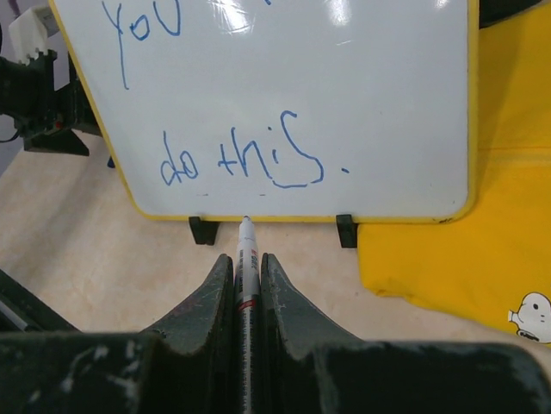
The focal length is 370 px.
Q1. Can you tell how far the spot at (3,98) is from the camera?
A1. 383 mm

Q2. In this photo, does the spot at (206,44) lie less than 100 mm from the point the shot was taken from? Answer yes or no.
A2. no

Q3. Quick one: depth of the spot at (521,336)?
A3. 241 mm

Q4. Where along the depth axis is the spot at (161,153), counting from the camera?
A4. 368 mm

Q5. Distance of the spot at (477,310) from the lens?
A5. 254 mm

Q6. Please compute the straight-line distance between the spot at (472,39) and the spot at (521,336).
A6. 190 mm

